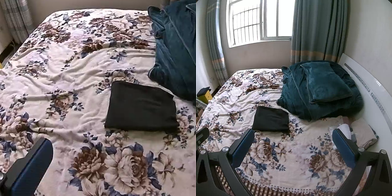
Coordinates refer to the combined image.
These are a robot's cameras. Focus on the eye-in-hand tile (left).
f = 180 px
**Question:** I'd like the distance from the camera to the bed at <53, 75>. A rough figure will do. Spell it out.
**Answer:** Ninety-two centimetres.

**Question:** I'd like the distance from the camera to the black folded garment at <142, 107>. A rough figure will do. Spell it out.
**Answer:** Seventy-six centimetres.

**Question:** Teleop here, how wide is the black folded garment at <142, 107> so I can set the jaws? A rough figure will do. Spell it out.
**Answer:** Twenty-nine centimetres.

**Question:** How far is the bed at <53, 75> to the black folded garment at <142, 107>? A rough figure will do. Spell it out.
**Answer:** Fifty-one centimetres.

